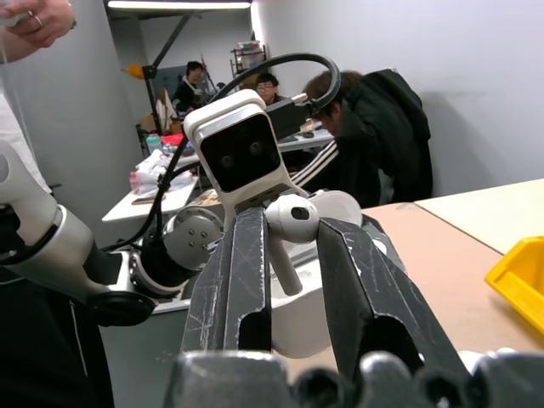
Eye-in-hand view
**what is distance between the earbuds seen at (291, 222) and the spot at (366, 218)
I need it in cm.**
9.7 centimetres.

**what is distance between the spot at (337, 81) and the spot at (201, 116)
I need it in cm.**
9.0 centimetres.

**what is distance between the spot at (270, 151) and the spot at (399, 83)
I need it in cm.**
107.8 centimetres.

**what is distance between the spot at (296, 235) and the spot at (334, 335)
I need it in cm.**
2.9 centimetres.

